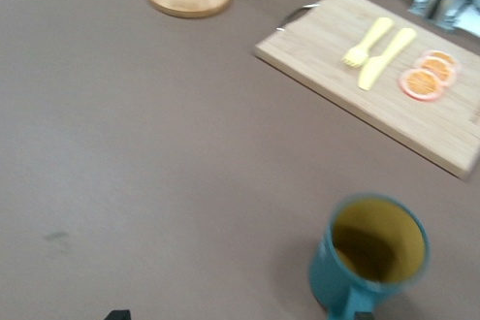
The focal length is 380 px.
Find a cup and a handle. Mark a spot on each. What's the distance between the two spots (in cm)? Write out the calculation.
Cup: pixel (391, 262), depth ≈ 34.9 cm
Handle: pixel (382, 24), depth ≈ 58.8 cm
Offset across the image ≈ 33.5 cm
Depth offset = 58.8 - 34.9 = 23.9 cm
Distance = sqrt(offset across the image^2 + depth offset^2) = sqrt(33.5^2 + 23.9^2) = 41.2 cm
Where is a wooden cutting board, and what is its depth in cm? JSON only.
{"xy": [449, 129], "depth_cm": 48.7}
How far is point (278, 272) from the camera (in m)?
0.374
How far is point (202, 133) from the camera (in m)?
0.459
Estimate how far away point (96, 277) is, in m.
0.350
